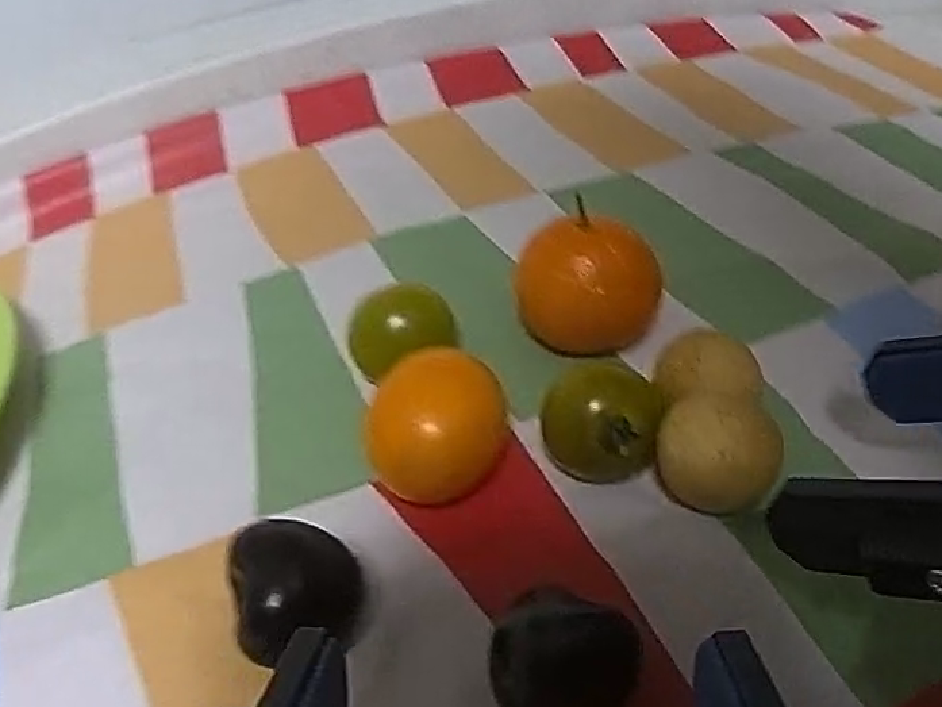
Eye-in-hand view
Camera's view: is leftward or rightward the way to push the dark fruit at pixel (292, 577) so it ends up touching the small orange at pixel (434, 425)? Rightward.
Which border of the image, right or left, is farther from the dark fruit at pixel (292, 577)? Right.
